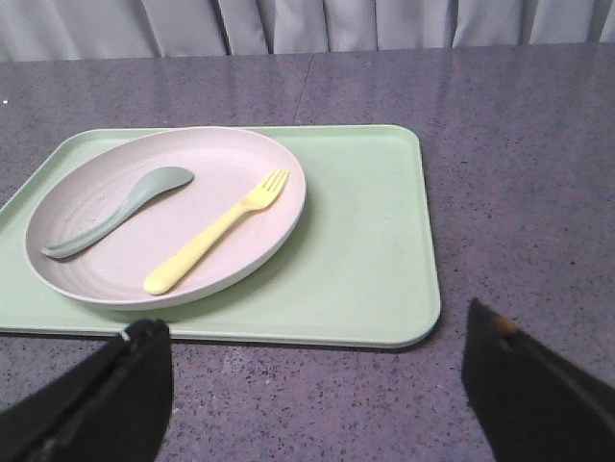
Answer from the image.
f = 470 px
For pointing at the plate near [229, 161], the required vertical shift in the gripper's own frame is down.
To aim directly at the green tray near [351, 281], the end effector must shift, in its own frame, down.
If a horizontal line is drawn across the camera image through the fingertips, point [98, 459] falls below it.
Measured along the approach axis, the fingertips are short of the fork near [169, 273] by 217 mm.
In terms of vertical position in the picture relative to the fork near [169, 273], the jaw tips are further down.
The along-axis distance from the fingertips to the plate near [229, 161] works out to 356 mm.
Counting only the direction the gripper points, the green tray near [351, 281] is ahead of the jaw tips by 208 mm.
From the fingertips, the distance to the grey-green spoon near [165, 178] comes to 353 mm.
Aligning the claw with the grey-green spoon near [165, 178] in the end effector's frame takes 133 mm to the left and 47 mm down.
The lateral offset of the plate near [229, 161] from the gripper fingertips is 80 mm to the left.
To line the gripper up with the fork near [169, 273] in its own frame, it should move 105 mm to the left and 90 mm down.
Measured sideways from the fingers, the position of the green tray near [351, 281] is 29 mm to the right.
